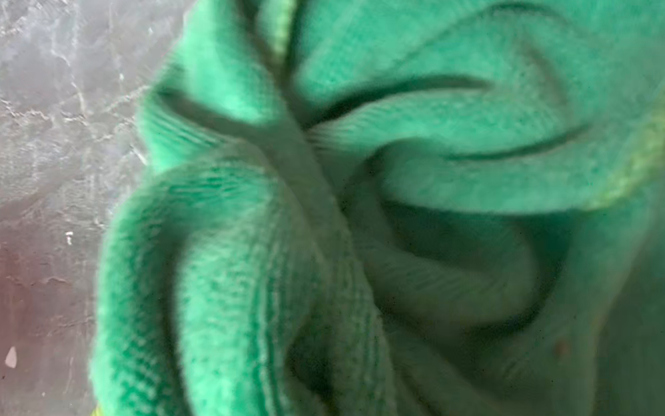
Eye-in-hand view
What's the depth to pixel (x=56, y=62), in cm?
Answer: Roughly 19.8 centimetres
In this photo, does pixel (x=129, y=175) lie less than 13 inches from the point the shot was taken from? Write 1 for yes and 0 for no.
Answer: 1
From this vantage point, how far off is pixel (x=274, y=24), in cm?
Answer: Roughly 10.5 centimetres
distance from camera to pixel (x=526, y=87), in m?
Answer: Roughly 0.085 metres
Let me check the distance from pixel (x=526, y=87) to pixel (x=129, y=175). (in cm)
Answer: Roughly 13.9 centimetres
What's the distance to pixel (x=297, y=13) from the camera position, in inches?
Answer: Roughly 4.2 inches
